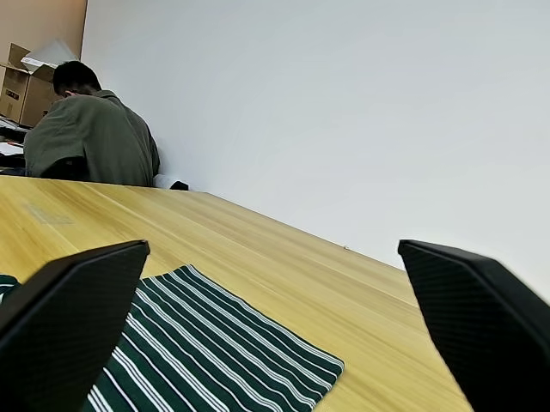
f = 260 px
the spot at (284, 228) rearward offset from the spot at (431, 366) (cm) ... 47.2
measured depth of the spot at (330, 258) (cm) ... 65.5
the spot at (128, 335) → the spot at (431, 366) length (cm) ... 38.5
